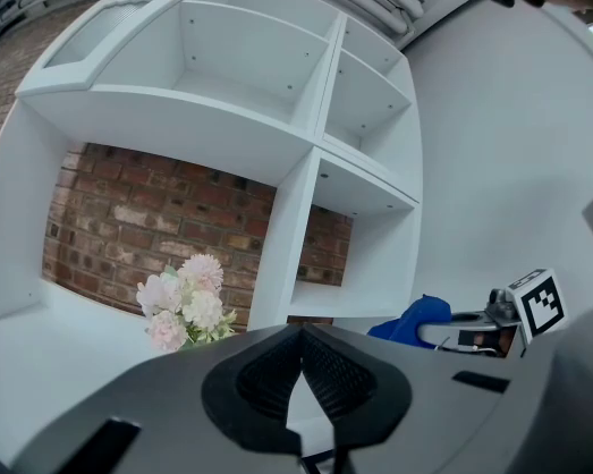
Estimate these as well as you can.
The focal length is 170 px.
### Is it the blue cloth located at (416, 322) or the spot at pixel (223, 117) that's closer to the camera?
blue cloth located at (416, 322)

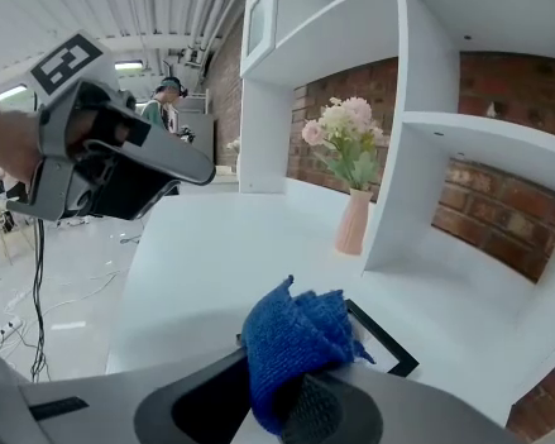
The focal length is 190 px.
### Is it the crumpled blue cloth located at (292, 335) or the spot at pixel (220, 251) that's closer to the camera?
crumpled blue cloth located at (292, 335)

